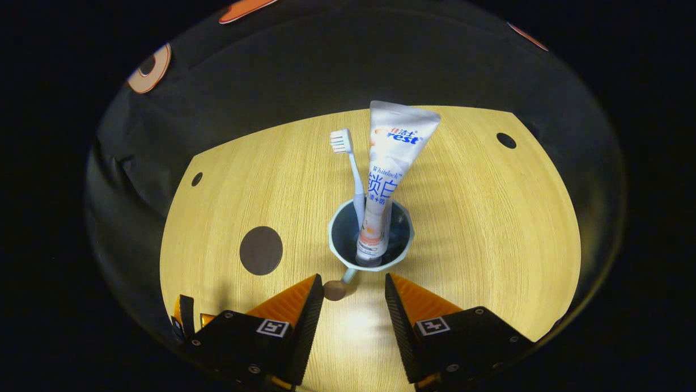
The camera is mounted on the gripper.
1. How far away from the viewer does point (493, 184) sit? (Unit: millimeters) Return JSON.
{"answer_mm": 245}
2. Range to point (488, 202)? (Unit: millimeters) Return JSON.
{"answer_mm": 231}
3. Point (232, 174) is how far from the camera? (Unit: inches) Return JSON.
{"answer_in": 14.7}
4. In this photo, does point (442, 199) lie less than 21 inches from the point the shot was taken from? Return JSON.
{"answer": true}
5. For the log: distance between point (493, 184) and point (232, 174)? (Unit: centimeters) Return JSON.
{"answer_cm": 54.9}
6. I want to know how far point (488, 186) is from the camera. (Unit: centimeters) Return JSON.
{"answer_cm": 24.5}
